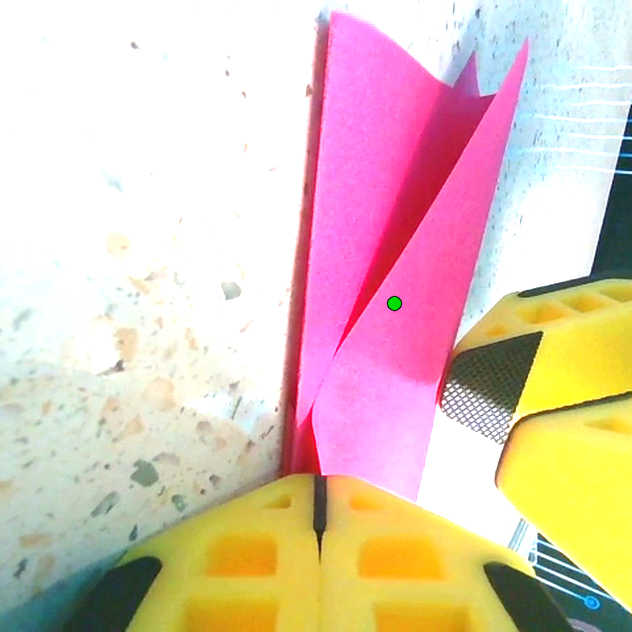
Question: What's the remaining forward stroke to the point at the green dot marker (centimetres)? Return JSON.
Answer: {"estimate_cm": 2.8}

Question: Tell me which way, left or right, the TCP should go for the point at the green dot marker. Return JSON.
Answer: {"estimate": "right"}

